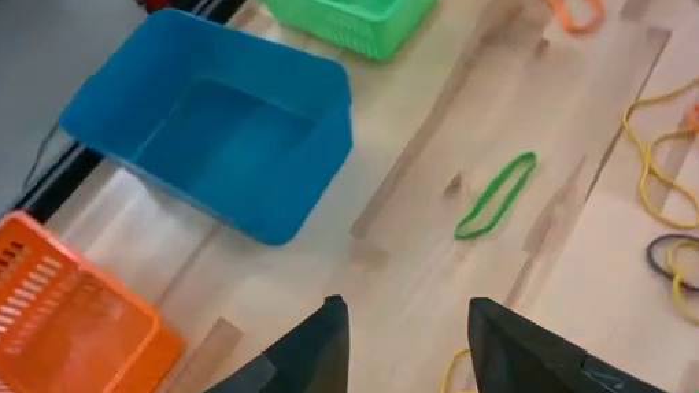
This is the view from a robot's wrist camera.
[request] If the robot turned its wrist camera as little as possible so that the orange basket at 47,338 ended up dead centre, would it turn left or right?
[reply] Left.
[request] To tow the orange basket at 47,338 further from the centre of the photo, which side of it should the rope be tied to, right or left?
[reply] Left.
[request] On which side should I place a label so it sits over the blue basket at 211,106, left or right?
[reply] Left.
